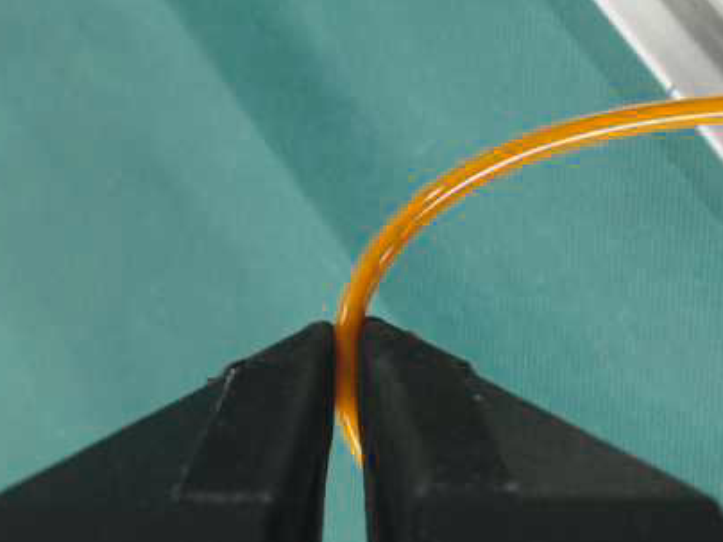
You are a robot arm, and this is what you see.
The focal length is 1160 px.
what is distance of pixel <188, 9> to the camera
A rough figure will do. -> Around 30 centimetres.
Say which is nearer to the lens: pixel <74, 9> or pixel <634, 245>. -> It looks like pixel <634, 245> is nearer.
Estimate how far from the lens pixel <722, 169> is. A rough figure will do. -> Pixel <722, 169> sits about 26 centimetres away.
i need the depth for pixel <537, 389>
A rough figure will do. -> It's about 28 centimetres away.
Tell me the distance between the camera and pixel <618, 203>. A rough figure will do. -> About 27 centimetres from the camera.
